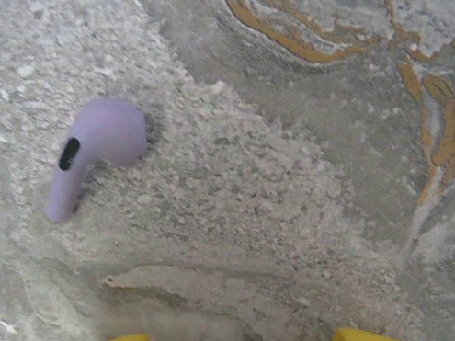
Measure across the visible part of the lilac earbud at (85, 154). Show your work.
Physical span ~ 2.5 cm
Endpoints: (53, 181), (138, 110)
Span in the image = sqrt((138 - 53)**2 + (181 - 110)**2) = 111 px
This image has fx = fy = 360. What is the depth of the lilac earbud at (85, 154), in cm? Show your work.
Distance from the camera = focal length * physical span / span in the image = 360 * 2.5 / 111 = 8.1 cm
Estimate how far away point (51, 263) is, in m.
0.092
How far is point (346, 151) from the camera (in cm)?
8.9
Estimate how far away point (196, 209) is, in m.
0.090
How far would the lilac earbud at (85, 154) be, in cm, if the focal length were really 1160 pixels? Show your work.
Distance from the camera = focal length * physical span / span in the image = 1160 * 2.5 / 111 = 26.1 cm
